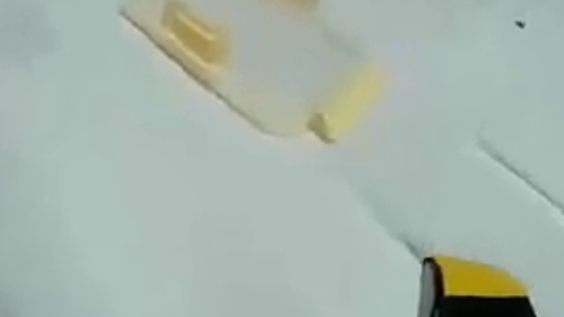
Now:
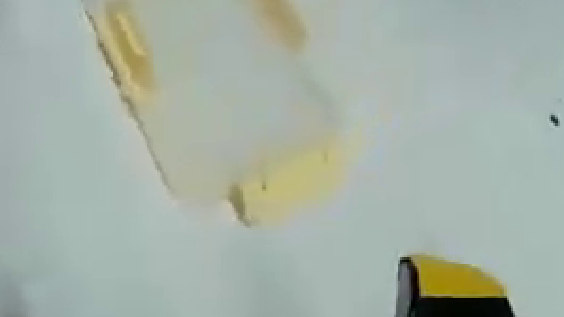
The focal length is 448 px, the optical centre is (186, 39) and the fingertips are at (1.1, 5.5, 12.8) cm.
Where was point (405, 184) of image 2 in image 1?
[431, 90]
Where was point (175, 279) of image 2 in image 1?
[297, 195]
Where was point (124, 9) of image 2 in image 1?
[182, 9]
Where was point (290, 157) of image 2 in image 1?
[341, 89]
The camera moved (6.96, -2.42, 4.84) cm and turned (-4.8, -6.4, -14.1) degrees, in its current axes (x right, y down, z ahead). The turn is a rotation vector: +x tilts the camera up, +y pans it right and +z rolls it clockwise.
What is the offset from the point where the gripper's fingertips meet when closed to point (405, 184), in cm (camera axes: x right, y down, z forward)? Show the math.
Same point in image 1: (431, 90)
Lens distortion: large, but it has little effect on this depth
With the camera's turn undone = (431, 90) rotated by (4.8, 6.4, 14.1) degrees = (480, 122)
Shift in x = 480 - 405 = 75 px
Pixels from centre = 480 - 186 = 294 px
Depth = (focal length * move right - pixels from centre * move ahead) / shift = (448 * 6.96 - 294 * 4.84) / 75 = (3118.08 - 1422.96) / 75 = 1695.12 / 75 = 22.6 cm
Right of the camera ~ 12.6 cm
Down from the camera ~ 8.3 cm
From the fingertips = (right, down, depth) - fingertips = (12.6, 8.3, 22.6) - (1.1, 5.5, 12.8) = (11.5, 2.8, 9.8) cm
Would the fingertips close on that exact spot? no
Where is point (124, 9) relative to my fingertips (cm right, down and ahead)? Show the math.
Same point in image 1: (182, 9)
Lens distortion: small
With the camera's turn undone = (182, 9) rotated by (4.8, 6.4, 14.1) degrees = (244, -23)
Shift in x = 244 - 124 = 120 px
Pixels from centre = 244 - 186 = 58 px
Depth = (focal length * move right - pixels from centre * move ahead) / shift = (448 * 6.96 - 58 * 4.84) / 120 = (3118.08 - 280.72) / 120 = 2837.36 / 120 = 23.6 cm
Right of the camera = (x - centre x) * depth / focal length = (124 - 186) * 23.6 / 448 = -3.3 cm
Down from the camera = (y - centre y) * depth / focal length = (9 - 39) * 23.6 / 448 = -1.6 cm
From the fingertips = (right, down, depth) - fingertips = (-3.3, -1.6, 23.6) - (1.1, 5.5, 12.8) = (-4.4, -7.1, 10.8) cm
Would the fingertips close on that exact spot? no
